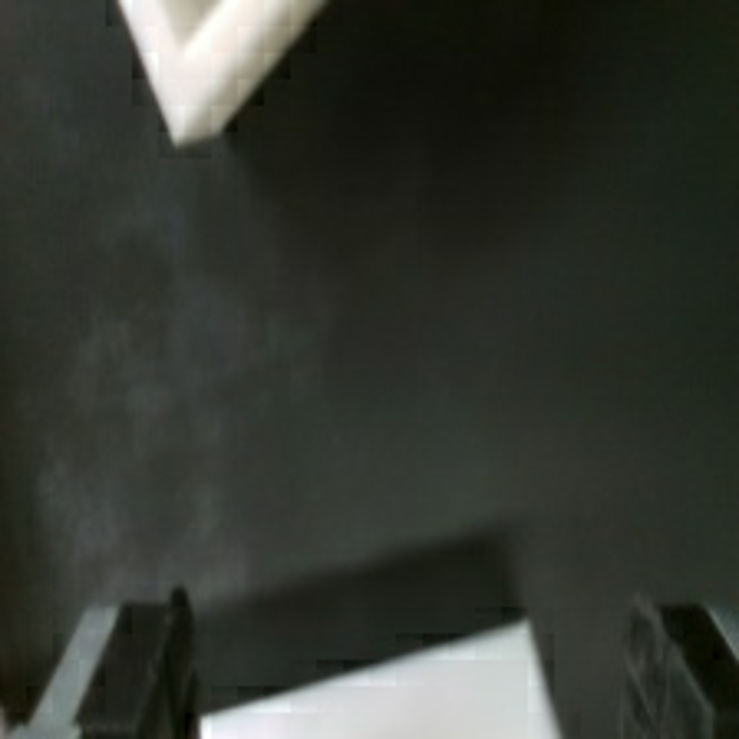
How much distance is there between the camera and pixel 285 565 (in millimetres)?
141

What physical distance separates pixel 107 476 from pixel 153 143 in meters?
0.050

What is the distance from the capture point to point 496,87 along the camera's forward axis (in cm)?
12.4

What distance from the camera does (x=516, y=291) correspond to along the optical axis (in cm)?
13.2

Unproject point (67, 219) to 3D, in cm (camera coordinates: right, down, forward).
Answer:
(-7.4, -2.0, 12.6)

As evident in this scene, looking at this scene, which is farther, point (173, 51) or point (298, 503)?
point (298, 503)

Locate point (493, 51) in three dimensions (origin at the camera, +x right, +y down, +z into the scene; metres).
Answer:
(0.028, -0.041, 0.123)

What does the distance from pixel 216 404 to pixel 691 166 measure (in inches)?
4.85

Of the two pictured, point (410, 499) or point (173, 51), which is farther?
point (410, 499)

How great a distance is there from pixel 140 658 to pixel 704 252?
5.34 inches

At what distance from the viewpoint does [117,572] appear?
0.458ft

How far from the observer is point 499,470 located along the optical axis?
0.456 feet

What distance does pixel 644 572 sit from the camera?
0.476ft

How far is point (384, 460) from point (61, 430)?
0.083 m

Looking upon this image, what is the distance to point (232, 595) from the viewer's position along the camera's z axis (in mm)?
142

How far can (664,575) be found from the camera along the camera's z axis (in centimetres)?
14.6

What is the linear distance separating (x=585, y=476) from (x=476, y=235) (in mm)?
48

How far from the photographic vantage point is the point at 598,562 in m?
0.144

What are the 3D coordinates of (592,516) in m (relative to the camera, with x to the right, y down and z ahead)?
(0.059, 0.023, 0.142)

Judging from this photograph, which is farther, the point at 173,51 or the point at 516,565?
the point at 516,565
